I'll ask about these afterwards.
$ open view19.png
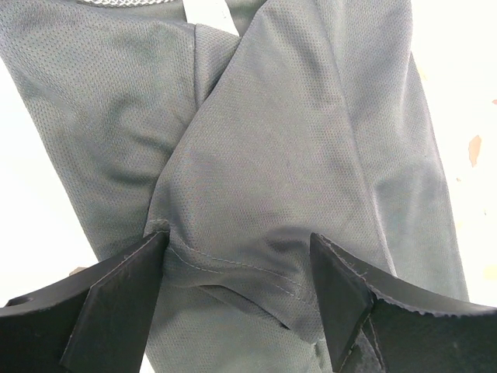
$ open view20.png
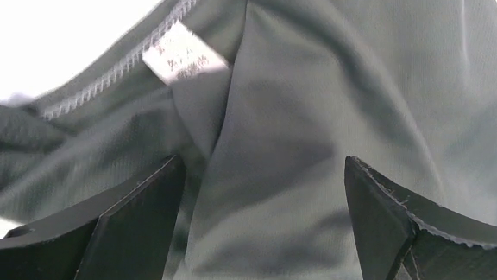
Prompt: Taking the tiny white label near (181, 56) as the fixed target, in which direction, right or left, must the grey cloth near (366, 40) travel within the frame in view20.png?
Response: left

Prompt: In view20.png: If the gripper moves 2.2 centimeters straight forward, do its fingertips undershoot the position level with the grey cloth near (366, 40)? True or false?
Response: true

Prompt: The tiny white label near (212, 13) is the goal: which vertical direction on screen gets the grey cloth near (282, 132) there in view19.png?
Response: up

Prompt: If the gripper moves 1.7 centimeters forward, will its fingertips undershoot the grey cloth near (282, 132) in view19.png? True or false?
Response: true

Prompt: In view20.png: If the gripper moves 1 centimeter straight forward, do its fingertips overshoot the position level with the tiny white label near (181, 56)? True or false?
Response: false

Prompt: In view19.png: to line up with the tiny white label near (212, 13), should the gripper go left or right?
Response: left

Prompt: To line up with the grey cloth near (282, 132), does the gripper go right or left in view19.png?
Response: right

